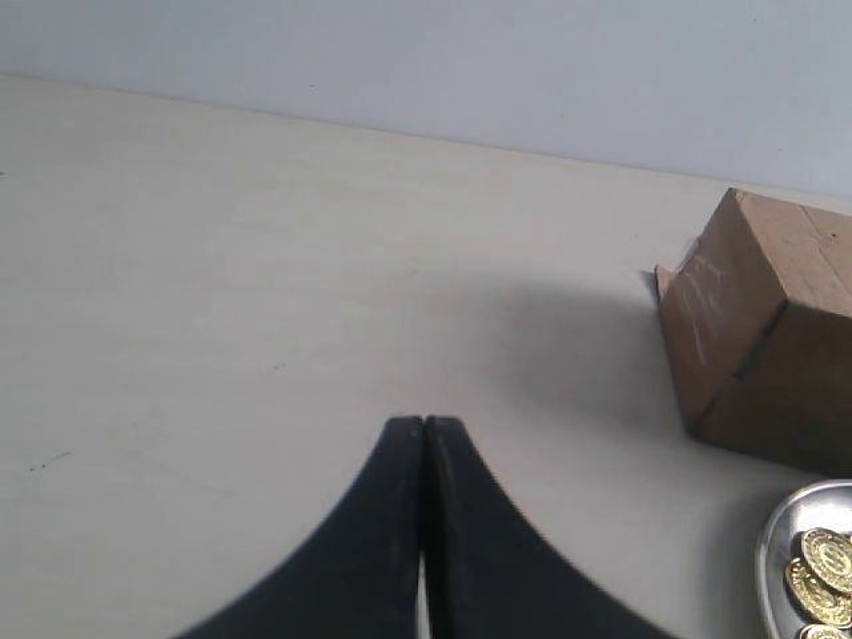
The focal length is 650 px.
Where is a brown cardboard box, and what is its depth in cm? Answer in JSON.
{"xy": [755, 306], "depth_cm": 35.2}
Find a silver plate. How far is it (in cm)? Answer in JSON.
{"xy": [820, 505], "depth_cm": 35.0}
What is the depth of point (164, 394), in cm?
34.4
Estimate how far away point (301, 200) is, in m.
0.534
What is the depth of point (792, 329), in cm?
33.3
